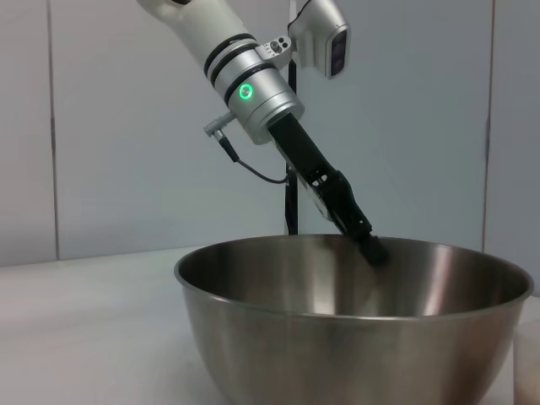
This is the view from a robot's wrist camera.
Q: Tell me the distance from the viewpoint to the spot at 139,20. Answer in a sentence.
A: Along the camera's viewing axis, the spot at 139,20 is 795 millimetres out.
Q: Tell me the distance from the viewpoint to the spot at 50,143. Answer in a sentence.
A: Along the camera's viewing axis, the spot at 50,143 is 753 millimetres out.
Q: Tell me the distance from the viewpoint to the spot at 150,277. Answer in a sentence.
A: Along the camera's viewing axis, the spot at 150,277 is 676 millimetres out.
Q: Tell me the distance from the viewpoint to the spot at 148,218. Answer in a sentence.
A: Along the camera's viewing axis, the spot at 148,218 is 850 millimetres out.
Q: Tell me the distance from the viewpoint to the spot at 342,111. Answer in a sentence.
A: Along the camera's viewing axis, the spot at 342,111 is 847 millimetres out.
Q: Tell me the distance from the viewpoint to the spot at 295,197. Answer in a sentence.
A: Along the camera's viewing axis, the spot at 295,197 is 977 millimetres out.
